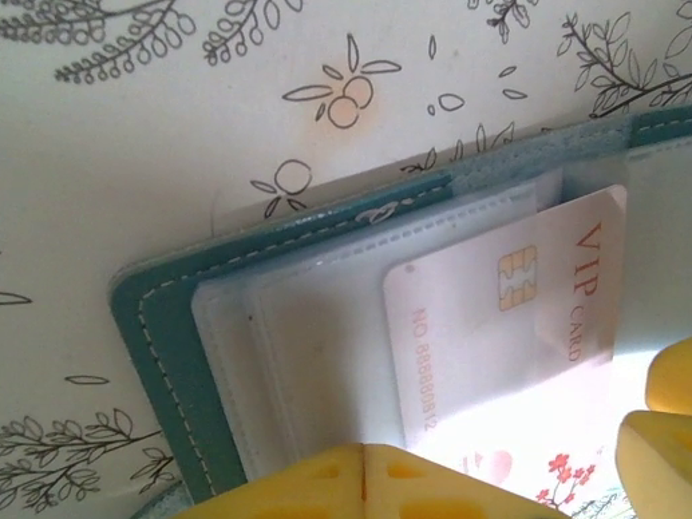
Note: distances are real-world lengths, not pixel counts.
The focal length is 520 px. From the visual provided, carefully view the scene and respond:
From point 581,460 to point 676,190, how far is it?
0.070 metres

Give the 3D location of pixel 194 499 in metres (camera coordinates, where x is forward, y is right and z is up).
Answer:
(0.090, -0.026, -0.042)

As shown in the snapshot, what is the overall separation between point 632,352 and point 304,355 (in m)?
0.087

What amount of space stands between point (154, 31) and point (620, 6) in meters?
0.085

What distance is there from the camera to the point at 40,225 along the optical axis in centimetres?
6.9

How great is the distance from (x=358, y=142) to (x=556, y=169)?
0.041m

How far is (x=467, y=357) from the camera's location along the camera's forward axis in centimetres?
10.0

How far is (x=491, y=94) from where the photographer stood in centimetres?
9.3

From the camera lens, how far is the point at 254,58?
74 mm

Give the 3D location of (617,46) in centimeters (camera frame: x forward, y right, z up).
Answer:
(10.2, 5.4, 4.2)

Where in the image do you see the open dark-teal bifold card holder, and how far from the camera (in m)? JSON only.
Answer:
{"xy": [169, 343], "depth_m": 0.079}

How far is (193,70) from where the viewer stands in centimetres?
7.1

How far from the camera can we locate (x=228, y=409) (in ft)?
0.276

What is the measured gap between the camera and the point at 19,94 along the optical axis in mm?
64

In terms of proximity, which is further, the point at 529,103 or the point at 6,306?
the point at 529,103

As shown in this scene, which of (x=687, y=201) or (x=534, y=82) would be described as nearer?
(x=534, y=82)

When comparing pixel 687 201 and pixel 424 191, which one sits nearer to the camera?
pixel 424 191

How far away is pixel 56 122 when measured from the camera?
0.066 metres
